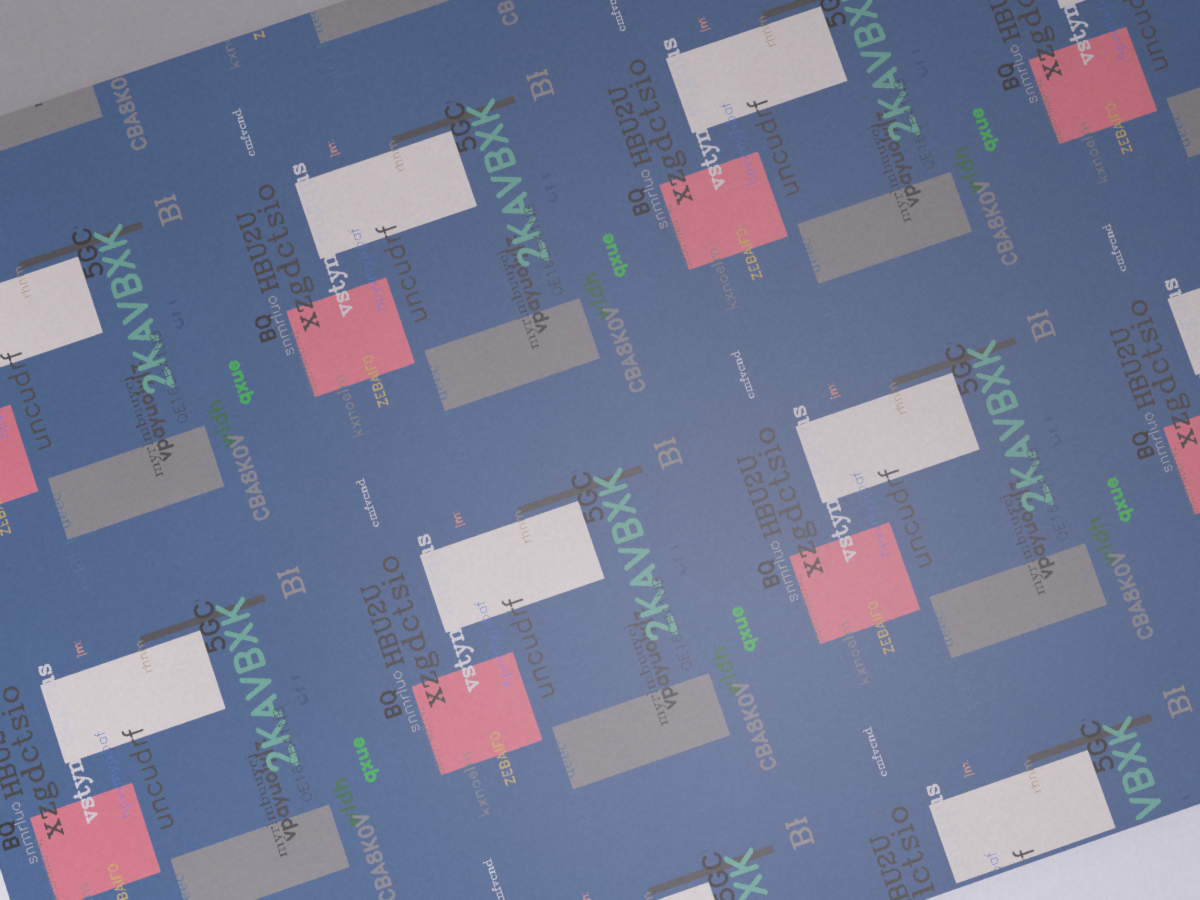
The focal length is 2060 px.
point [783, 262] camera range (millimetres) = 332
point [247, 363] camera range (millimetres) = 331
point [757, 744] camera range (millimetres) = 326
